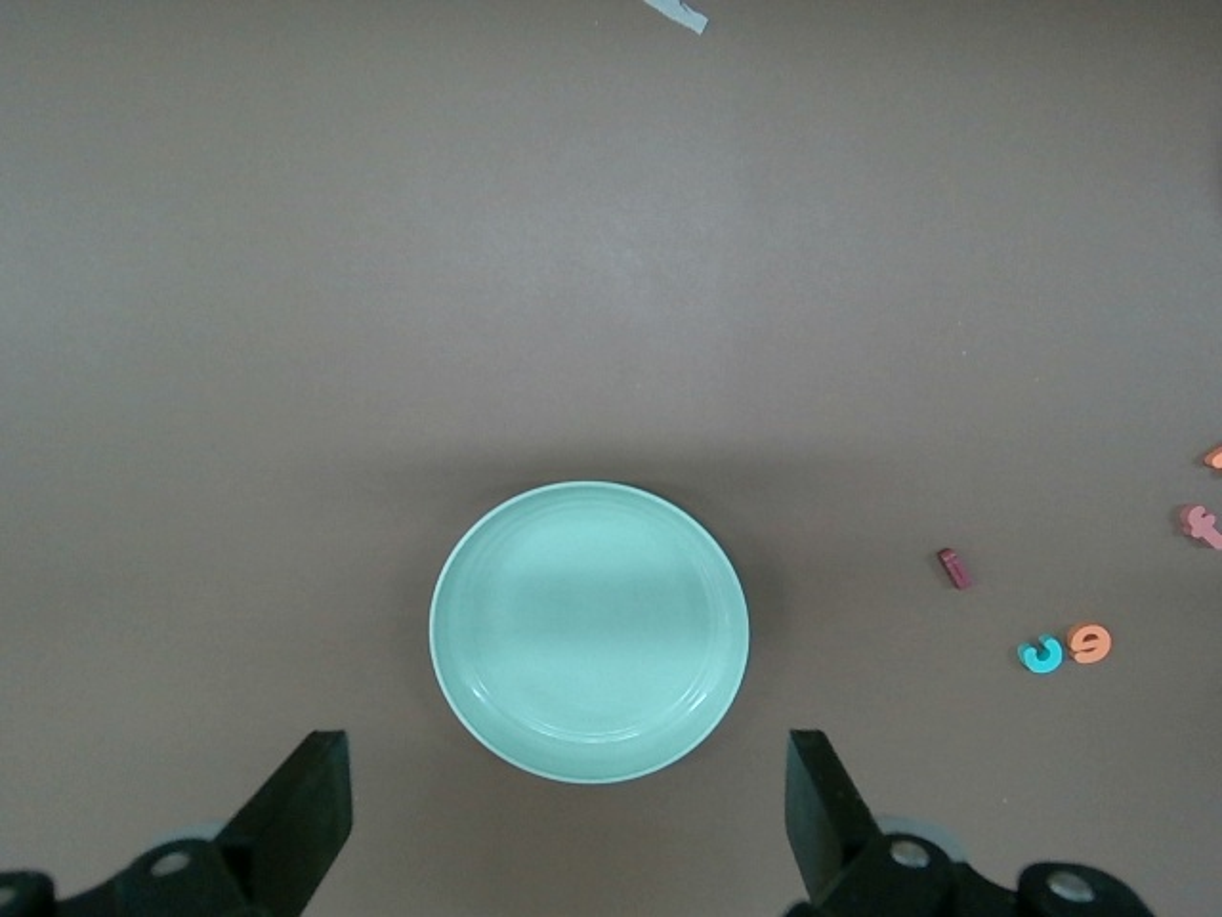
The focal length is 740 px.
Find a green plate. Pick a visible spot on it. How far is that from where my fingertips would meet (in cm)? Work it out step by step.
Where the fingertips would meet: at (570, 746), depth ≈ 16.4 cm
Green plate: at (587, 625), depth ≈ 48.1 cm
Forward = object depth - fingertip depth = 48.1 - 16.4 = 31.7 cm
Right of the fingertips ≈ -0.9 cm
Down from the fingertips ≈ 4.1 cm
Straight-line distance = √(forward² + right² + down²) = √(31.7² + (-0.9)² + 4.1²) = 32.0 cm
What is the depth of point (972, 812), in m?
0.50
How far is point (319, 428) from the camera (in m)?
0.47
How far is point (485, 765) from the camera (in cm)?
50.0
